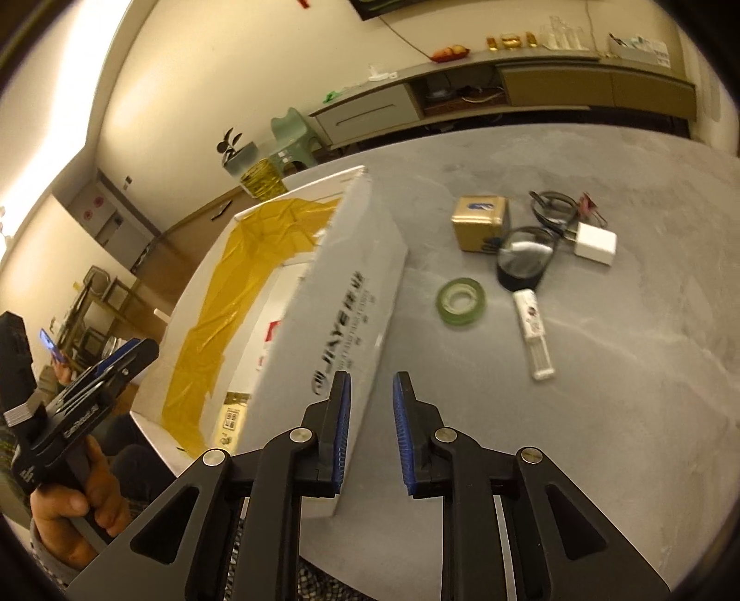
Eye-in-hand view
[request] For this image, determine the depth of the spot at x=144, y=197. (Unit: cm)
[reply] 330.5
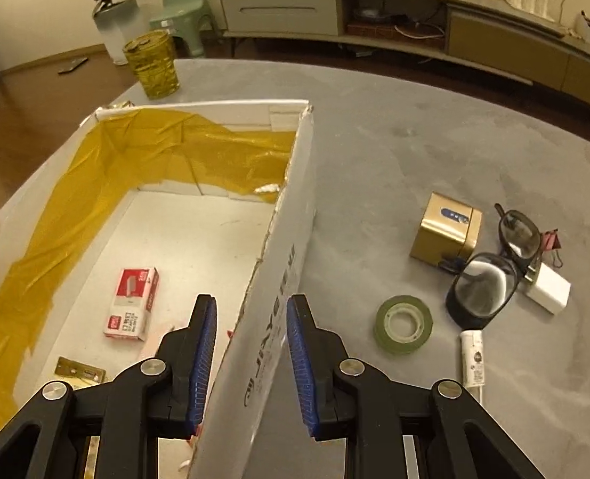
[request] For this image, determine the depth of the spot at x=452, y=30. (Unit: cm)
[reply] 104.3
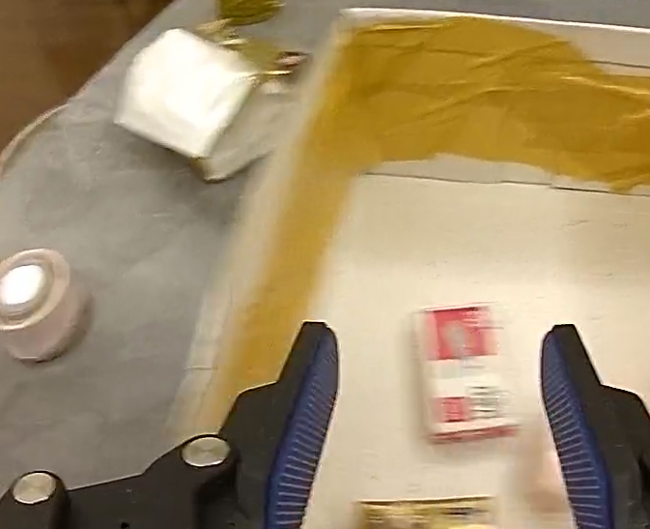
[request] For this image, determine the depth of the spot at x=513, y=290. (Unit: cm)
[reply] 31.3
